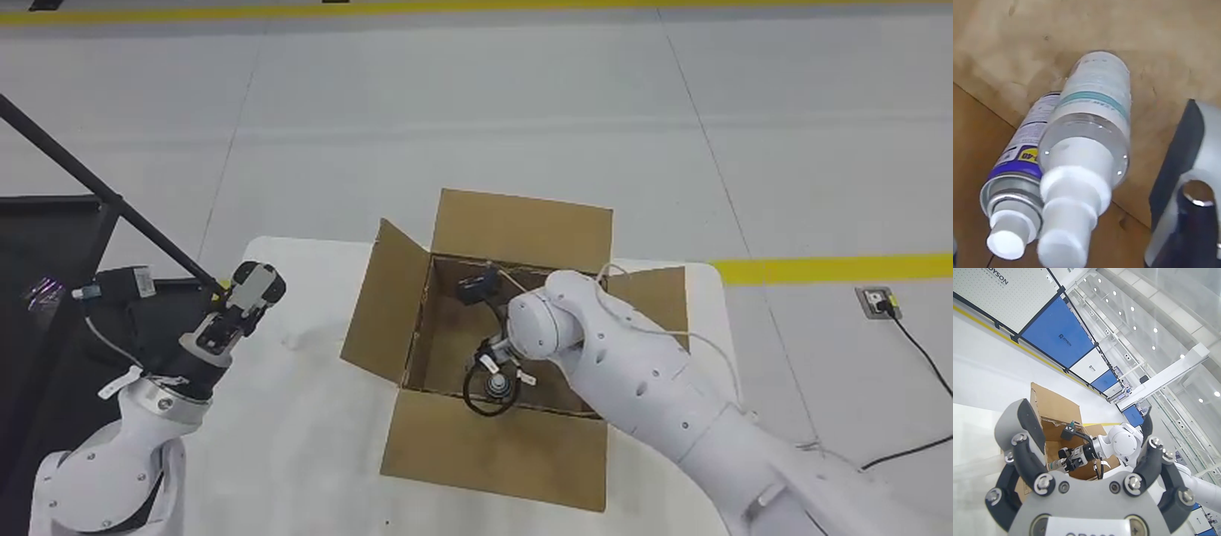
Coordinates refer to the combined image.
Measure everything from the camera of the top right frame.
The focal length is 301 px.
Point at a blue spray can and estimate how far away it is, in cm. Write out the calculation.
Position in the image: (1019, 159)
Endpoints: (1003, 259), (1022, 121)
Size in pixels = √((1022 - 1003)² + (259 - 121)²) = 139 px
Physical size ≈ 7.8 cm
Depth = focal length × physical size / size in pixels = 301 × 7.8 / 139 = 16.9 cm
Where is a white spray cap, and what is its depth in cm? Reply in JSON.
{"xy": [1077, 184], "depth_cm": 10.6}
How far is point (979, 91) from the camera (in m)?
0.24
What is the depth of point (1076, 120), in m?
0.13
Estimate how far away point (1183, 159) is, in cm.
9.0
